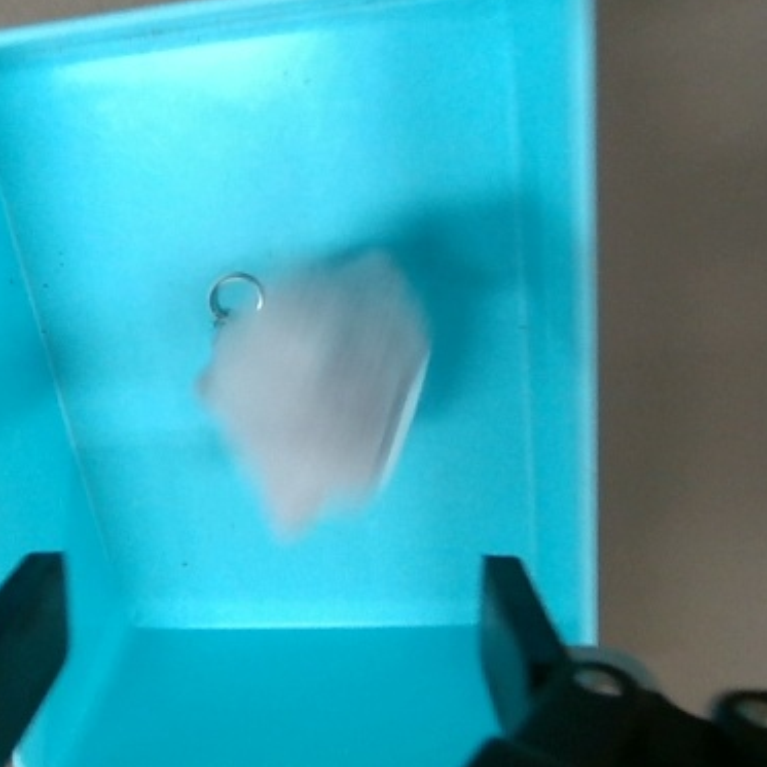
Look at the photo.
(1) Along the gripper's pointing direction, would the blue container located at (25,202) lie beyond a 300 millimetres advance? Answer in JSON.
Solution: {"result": false}
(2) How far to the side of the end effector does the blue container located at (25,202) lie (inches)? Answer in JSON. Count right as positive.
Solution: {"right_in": -4.7}
